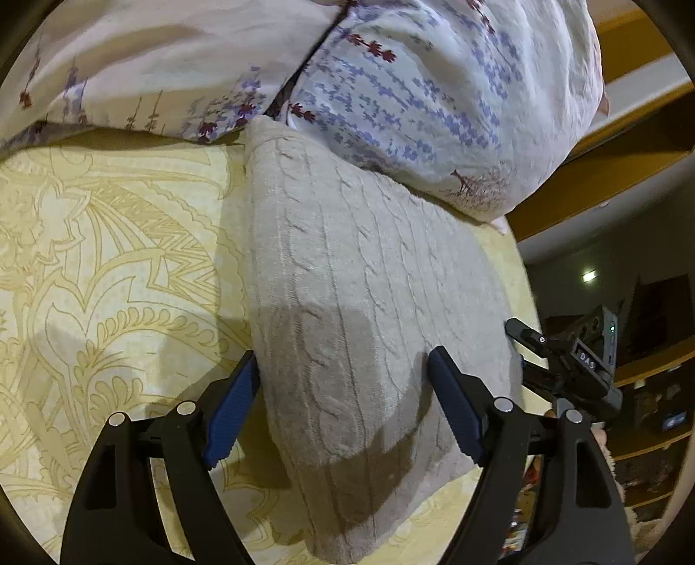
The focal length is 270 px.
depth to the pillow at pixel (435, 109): 15.1 cm.
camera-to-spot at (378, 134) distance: 16.2 cm.
